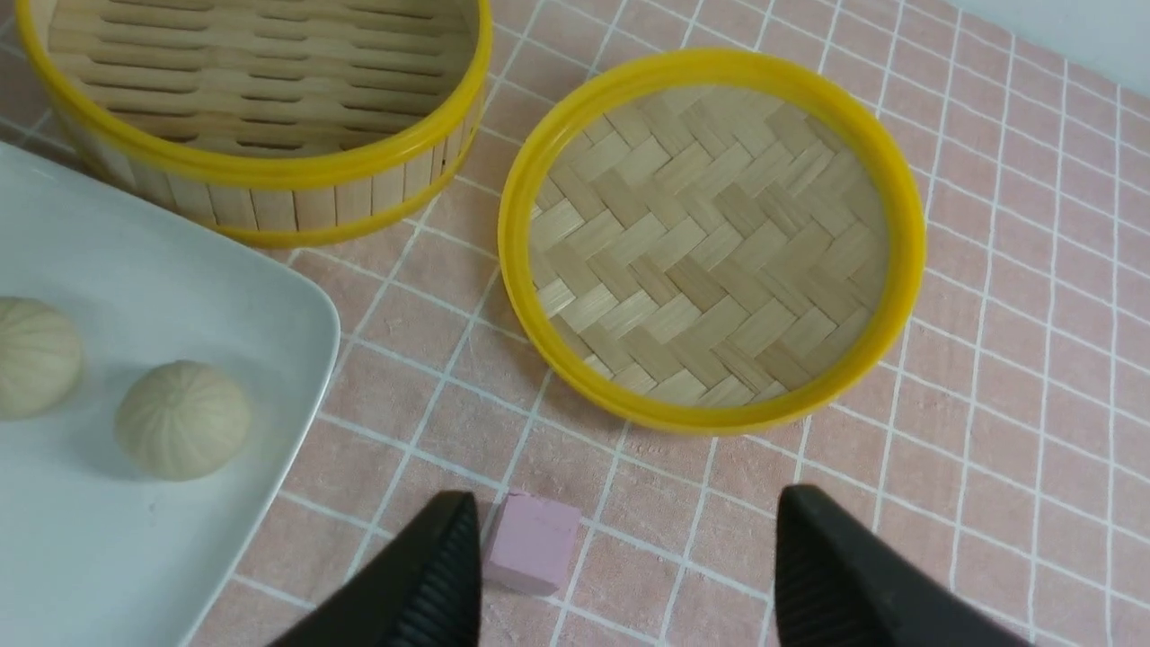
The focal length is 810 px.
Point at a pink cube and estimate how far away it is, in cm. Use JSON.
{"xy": [528, 549], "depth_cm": 35.4}
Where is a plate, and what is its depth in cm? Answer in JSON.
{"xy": [121, 542], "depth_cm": 34.6}
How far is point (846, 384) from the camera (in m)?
0.42
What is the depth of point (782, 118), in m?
0.47
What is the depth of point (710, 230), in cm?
46.5
